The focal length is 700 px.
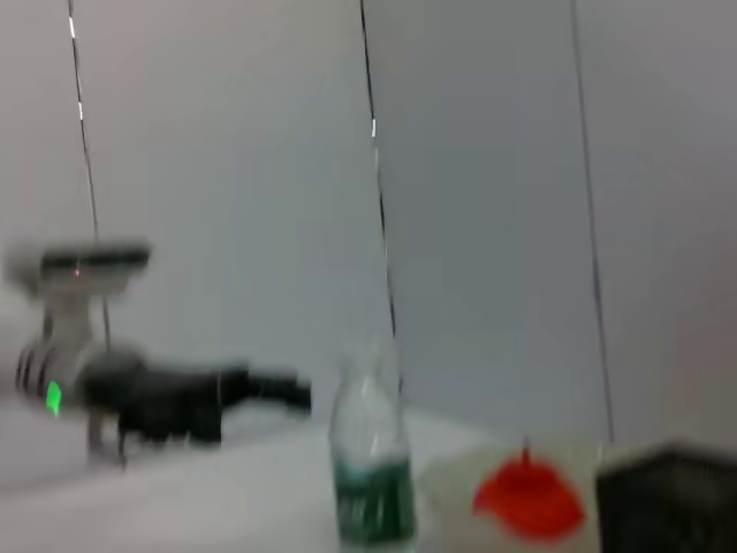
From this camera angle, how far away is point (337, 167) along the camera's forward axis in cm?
104.2

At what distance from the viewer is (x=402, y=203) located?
3.377ft

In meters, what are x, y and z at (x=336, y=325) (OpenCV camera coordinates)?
(-0.059, 0.070, 1.037)

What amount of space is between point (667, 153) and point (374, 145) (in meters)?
0.517

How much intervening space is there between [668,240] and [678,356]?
0.351 feet

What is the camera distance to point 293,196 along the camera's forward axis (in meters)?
1.006

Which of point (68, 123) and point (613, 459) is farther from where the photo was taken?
point (68, 123)

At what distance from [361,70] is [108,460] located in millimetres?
654

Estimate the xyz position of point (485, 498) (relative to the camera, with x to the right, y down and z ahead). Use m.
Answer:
(0.083, 0.167, 0.534)

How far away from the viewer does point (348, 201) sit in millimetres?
1048

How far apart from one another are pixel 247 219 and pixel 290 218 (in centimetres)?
6.5

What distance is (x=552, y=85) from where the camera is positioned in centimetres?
75.5

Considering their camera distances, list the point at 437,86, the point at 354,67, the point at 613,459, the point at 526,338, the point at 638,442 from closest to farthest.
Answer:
1. the point at 613,459
2. the point at 638,442
3. the point at 526,338
4. the point at 437,86
5. the point at 354,67

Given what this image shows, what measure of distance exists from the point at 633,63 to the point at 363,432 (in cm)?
43.3

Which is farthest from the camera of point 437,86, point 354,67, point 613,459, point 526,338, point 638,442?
point 354,67

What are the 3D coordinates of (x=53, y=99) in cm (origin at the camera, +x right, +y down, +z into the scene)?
(-39.4, -21.8, 86.0)

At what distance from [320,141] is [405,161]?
5.14 inches

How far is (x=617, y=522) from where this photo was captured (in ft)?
1.237

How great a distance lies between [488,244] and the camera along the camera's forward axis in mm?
866

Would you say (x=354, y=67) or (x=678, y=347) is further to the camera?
(x=354, y=67)

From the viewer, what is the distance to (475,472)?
0.616 m

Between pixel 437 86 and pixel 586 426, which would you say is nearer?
pixel 586 426

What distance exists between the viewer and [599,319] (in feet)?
2.370
